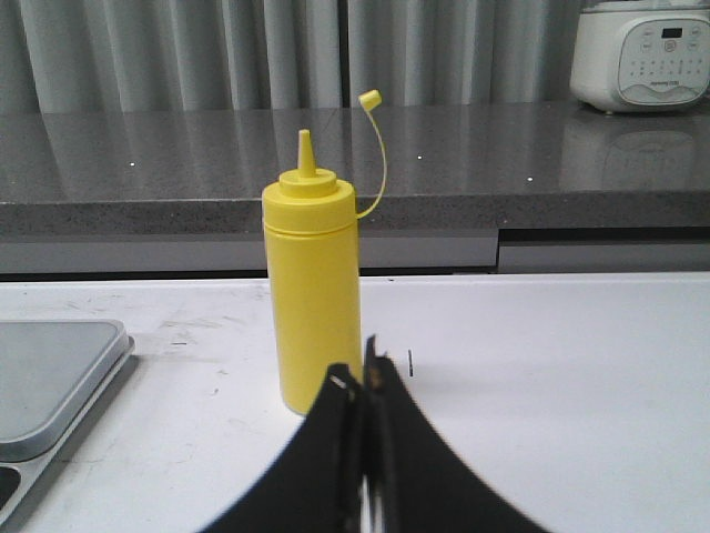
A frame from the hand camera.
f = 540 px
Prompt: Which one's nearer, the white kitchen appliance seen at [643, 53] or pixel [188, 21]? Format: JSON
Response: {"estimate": "white kitchen appliance seen at [643, 53]"}

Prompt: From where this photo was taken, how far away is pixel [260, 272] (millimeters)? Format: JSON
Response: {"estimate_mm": 625}

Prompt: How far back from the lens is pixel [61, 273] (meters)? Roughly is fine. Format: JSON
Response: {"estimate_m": 0.64}

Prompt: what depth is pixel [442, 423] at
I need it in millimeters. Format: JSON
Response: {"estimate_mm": 387}

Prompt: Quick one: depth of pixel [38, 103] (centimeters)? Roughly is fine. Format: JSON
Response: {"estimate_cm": 123}

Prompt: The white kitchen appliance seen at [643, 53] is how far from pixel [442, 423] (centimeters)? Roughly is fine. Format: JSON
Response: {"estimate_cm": 76}

